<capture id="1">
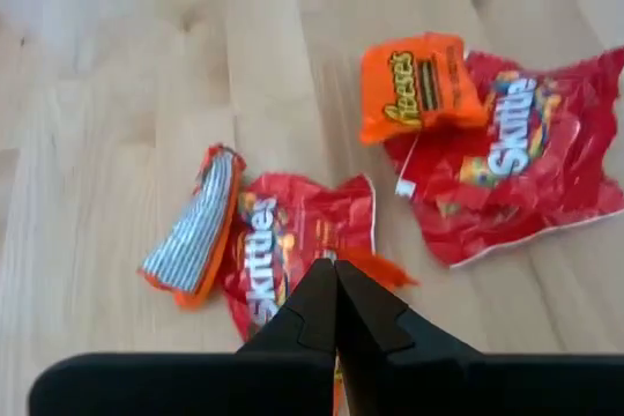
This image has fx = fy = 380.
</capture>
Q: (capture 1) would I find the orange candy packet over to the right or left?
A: Right.
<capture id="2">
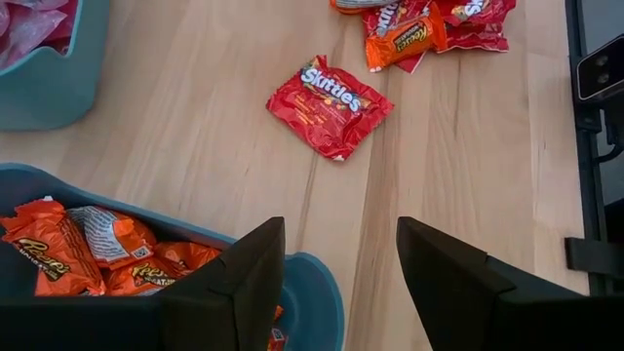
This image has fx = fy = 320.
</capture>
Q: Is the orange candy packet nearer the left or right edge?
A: Left.
